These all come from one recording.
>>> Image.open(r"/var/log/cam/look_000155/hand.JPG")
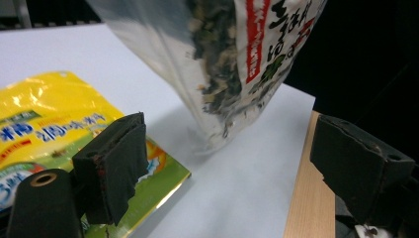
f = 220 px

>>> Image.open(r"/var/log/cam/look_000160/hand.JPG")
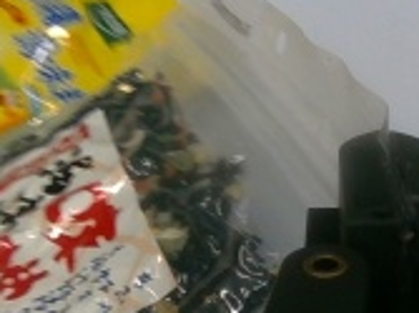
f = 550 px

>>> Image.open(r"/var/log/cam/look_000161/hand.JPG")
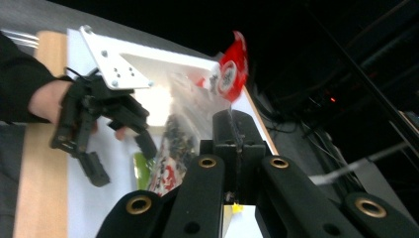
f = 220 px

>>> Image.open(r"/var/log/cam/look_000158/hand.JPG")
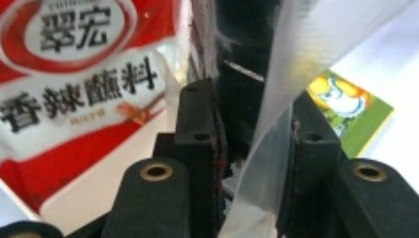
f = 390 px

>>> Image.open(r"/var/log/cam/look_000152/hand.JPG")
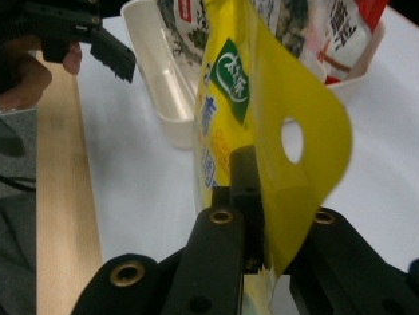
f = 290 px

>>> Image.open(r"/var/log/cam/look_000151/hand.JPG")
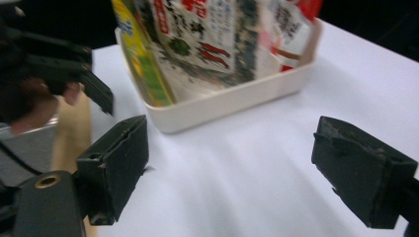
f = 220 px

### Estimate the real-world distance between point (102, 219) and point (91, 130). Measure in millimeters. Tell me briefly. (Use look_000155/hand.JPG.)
They're about 152 millimetres apart.

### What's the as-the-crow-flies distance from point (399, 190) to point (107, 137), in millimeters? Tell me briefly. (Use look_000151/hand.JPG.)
About 93 millimetres.

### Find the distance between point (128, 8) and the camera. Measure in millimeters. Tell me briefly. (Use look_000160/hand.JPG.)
I'd say 360 millimetres.

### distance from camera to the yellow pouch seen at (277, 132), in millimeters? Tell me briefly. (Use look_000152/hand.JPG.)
Close to 64 millimetres.

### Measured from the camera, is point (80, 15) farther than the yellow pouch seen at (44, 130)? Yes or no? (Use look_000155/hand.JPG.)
Yes

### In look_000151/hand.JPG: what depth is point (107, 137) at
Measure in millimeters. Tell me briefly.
Its depth is about 74 millimetres.

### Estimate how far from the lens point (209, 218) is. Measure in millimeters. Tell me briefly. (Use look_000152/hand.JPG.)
About 73 millimetres from the camera.

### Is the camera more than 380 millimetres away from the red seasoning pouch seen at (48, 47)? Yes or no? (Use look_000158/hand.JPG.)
No

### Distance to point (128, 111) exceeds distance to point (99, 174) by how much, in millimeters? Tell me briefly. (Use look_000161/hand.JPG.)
Around 62 millimetres deeper.

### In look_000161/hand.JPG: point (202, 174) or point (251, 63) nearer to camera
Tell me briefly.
Point (202, 174), by the look of it.

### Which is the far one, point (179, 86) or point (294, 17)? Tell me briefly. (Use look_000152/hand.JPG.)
That would be point (179, 86).

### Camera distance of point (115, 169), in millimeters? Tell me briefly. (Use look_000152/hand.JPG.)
286 millimetres.

